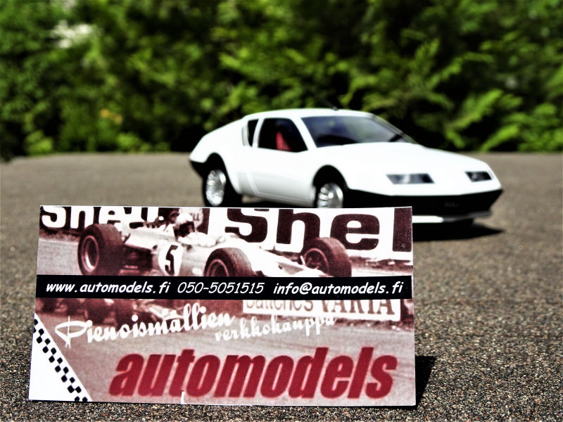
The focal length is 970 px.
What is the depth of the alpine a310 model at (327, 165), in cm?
60.8
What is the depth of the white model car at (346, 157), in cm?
60.8
